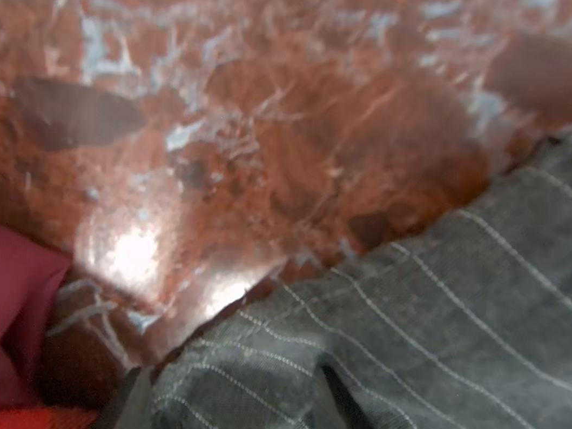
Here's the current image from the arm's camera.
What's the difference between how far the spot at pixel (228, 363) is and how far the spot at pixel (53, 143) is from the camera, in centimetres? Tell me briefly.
Approximately 2.8 cm.
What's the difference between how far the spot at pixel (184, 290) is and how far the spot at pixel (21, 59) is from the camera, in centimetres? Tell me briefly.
Approximately 2.5 cm.
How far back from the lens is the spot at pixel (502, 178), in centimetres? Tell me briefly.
Around 7.8 cm.
